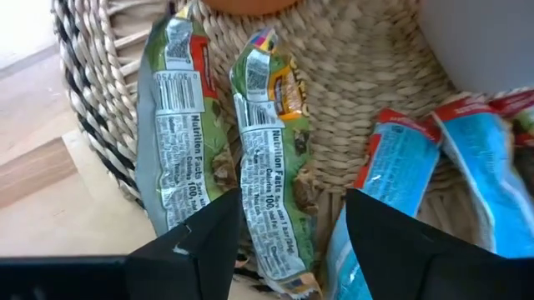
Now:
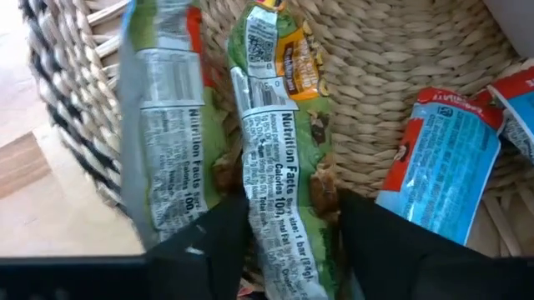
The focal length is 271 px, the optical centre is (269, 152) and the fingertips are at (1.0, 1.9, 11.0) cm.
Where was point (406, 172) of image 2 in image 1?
[367, 174]
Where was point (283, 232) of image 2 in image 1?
[272, 219]
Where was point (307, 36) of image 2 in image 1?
[293, 70]
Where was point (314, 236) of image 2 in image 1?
[296, 223]
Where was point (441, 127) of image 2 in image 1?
[394, 141]
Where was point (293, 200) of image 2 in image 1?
[280, 197]
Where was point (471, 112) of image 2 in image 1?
[418, 131]
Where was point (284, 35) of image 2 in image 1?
[275, 71]
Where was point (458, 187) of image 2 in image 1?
[404, 185]
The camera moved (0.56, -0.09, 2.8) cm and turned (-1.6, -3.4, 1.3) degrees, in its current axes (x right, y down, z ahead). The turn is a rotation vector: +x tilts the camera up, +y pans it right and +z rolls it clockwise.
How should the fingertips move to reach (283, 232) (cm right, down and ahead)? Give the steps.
In image 1: (272, 219)
Lens distortion: small
Without the rotation = (272, 219) rotated by (1.6, 3.4, -1.3) degrees = (289, 211)
Disparity in y = 211 - 232 = -21 px
Pixels from centre = 211 - 152 = 59 px
Depth = (focal length * move down - pixels from centre * move ahead) / disparity = (271 * (-0.09) - 59 * 2.8) / (-21) = (-24.39 - 165.2) / (-21) = -189.59 / (-21) = 9.0 cm
Right of the camera = (x - centre x) * depth / focal length = (283 - 269) * 9.0 / 271 = 0.5 cm
Down from the camera = (y - centre y) * depth / focal length = (232 - 152) * 9.0 / 271 = 2.7 cm
From the fingertips = (right, down, depth) - fingertips = (0.5, 2.7, 9.0) - (1.0, 1.9, 11.0) = (-0.5, 0.8, -2.0) cm
Between the fingers? yes
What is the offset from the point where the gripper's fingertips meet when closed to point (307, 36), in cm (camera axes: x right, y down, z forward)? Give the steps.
In image 1: (293, 70)
Lens distortion: small
Without the rotation = (293, 70) rotated by (1.6, 3.4, -1.3) degrees = (308, 60)
Disparity in y = 60 - 36 = 24 px
Pixels from centre = 60 - 152 = -92 px
Depth = (focal length * move down - pixels from centre * move ahead) / disparity = (271 * (-0.09) - (-92) * 2.8) / 24 = (-24.39 - (-257.6)) / 24 = 233.21 / 24 = 9.7 cm
Right of the camera = (x - centre x) * depth / focal length = (307 - 269) * 9.7 / 271 = 1.4 cm
Down from the camera = (y - centre y) * depth / focal length = (36 - 152) * 9.7 / 271 = -4.2 cm
From the fingertips = (right, down, depth) - fingertips = (1.4, -4.2, 9.7) - (1.0, 1.9, 11.0) = (0.4, -6.1, -1.3) cm
Between the fingers? no
